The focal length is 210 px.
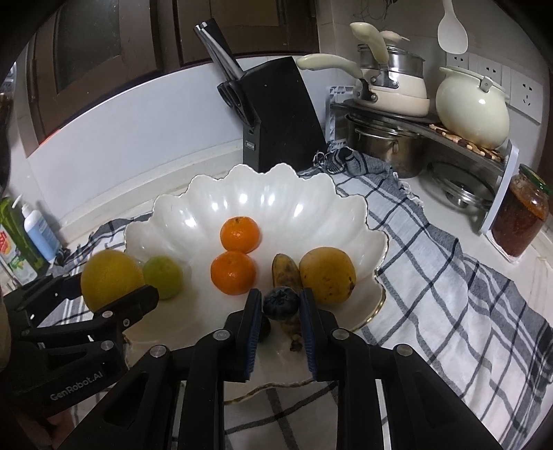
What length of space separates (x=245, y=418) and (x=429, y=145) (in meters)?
0.549

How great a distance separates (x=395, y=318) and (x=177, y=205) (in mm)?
305

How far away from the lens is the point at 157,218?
0.253 m

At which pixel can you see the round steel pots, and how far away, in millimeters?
(384,144), 346 millimeters

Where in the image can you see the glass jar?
(522,214)

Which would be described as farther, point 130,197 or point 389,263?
point 130,197

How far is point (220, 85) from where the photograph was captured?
29.2 centimetres

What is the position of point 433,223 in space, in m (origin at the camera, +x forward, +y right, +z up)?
(0.283, 0.252, 0.023)

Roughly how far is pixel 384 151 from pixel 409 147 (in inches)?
2.22

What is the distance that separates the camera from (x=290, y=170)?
0.280 metres

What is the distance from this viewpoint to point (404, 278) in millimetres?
215

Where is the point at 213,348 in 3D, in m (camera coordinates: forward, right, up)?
(0.064, -0.023, -0.038)

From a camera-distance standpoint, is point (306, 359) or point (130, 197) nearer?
point (306, 359)

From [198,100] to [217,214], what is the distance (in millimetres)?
259

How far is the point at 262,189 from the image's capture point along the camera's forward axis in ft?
0.952

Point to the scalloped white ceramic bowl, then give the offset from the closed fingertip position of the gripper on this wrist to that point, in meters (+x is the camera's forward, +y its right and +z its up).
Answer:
(194,222), offset (0.155, -0.122, 0.059)

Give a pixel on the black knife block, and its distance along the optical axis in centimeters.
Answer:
[279,114], 32.0 centimeters

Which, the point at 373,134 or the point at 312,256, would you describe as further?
the point at 373,134

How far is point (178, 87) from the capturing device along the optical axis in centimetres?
30.3

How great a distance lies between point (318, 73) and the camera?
35.8cm

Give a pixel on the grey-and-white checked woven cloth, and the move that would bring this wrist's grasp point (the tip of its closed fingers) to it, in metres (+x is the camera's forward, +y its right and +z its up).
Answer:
(449, 311), offset (0.043, 0.189, -0.046)

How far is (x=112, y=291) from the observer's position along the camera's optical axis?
107 mm
